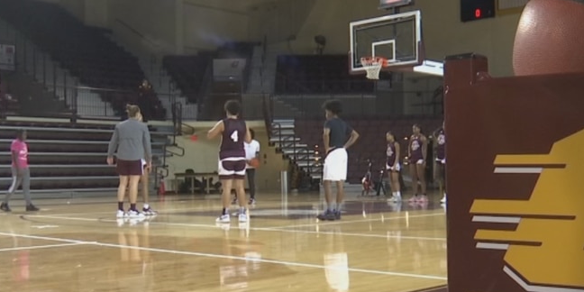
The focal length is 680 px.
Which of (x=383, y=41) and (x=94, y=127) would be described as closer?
(x=383, y=41)

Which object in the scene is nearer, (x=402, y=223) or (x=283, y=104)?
(x=402, y=223)

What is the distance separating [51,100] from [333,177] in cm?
1268

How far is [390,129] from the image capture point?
1954 centimetres

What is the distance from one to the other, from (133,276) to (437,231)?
11.0 feet

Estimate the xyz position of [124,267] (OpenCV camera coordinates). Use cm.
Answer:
(-105, 77, 442)

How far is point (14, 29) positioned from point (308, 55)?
8.92 m

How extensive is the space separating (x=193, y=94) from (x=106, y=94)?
118 inches

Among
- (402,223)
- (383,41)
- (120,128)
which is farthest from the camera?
(383,41)

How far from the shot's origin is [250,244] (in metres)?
5.59

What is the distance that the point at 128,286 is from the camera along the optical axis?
3686 mm

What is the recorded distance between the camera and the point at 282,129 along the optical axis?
788 inches

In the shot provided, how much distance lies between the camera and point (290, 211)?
10212 mm

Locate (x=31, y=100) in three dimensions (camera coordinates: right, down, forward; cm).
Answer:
(-702, -122, 1934)

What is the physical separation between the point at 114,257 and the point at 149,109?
49.3ft

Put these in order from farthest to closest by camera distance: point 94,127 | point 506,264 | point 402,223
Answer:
point 94,127
point 402,223
point 506,264

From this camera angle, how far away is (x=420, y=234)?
6.12m

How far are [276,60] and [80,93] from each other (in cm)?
653

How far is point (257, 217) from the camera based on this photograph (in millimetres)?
8895

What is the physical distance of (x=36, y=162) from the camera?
16246 mm

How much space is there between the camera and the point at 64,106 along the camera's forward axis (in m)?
18.7

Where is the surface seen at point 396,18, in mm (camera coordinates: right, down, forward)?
(2034, -2458, 13125)
